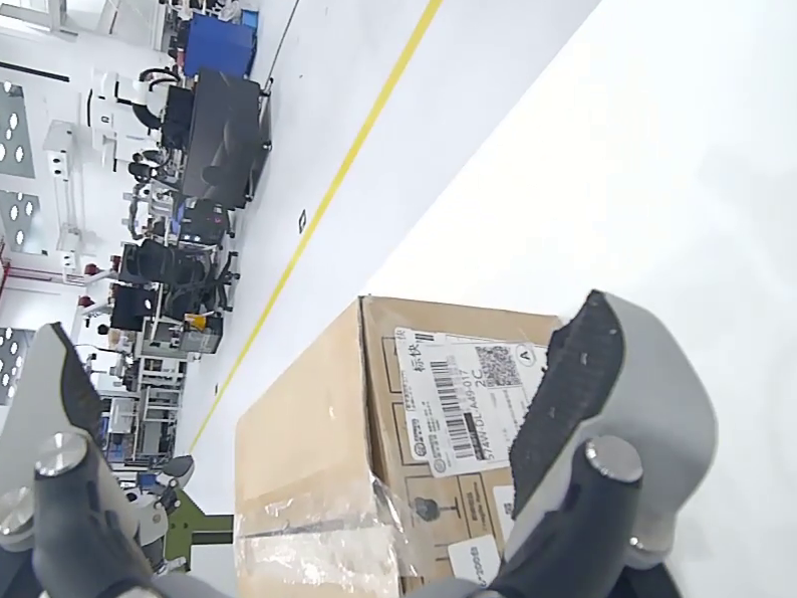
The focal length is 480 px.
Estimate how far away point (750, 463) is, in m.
0.223
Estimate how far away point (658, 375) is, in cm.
7.8
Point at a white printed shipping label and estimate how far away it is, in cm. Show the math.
Position in the image: (467, 393)
Opposite edges: (456, 474), (471, 338)
Apparent size = √((471 − 456)² + (474 − 338)²) = 137 px
Physical size ≈ 8.1 cm
Distance from the camera = focal length × physical size / apparent size = 480 × 8.1 / 137 = 28.4 cm
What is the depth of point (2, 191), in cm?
650.5
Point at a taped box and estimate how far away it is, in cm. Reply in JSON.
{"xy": [373, 481], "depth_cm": 24.4}
